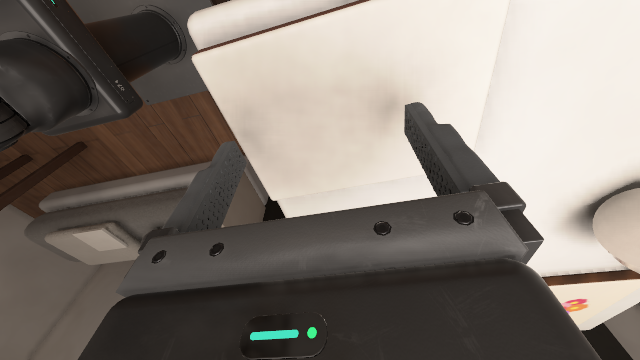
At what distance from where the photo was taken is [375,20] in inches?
5.11

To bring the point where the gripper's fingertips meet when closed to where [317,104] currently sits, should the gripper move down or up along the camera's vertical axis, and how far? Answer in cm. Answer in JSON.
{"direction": "up", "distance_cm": 2.5}

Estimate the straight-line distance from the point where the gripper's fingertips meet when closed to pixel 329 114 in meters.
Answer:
0.027

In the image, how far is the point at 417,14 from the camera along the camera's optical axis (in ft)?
0.419

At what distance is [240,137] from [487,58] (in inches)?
7.00

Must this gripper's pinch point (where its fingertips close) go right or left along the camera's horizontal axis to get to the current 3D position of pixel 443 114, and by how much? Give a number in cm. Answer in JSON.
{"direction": "right", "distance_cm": 9.2}

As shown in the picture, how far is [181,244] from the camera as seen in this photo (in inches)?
2.97

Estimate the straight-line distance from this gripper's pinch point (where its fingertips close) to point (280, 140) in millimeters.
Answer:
44

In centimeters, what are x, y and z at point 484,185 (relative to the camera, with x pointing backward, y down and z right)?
(-7.9, 0.2, 5.7)

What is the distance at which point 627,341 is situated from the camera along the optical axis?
1.244 m

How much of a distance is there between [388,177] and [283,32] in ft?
0.462

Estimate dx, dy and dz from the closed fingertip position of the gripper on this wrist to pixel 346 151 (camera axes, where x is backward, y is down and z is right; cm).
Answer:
(-3.8, 0.5, 2.3)

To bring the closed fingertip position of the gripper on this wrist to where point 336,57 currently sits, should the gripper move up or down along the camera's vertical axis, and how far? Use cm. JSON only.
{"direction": "up", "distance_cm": 4.8}

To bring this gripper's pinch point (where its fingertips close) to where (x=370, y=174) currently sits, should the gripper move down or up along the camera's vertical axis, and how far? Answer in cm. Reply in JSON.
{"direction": "down", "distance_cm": 2.4}

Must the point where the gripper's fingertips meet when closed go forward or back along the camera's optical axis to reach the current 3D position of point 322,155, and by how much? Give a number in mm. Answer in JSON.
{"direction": "forward", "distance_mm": 41}

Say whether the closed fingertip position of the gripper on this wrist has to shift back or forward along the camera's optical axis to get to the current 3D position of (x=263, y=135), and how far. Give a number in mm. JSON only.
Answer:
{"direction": "forward", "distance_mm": 29}

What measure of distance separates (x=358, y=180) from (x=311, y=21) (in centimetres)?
12.9

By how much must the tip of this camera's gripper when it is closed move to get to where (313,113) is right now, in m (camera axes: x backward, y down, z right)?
(-0.016, -0.020, -0.003)

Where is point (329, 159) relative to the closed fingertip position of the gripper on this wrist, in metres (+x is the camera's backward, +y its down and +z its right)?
(-0.044, 0.011, 0.009)

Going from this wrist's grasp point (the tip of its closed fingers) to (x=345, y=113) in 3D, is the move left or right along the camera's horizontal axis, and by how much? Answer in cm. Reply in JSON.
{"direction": "right", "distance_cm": 2.0}
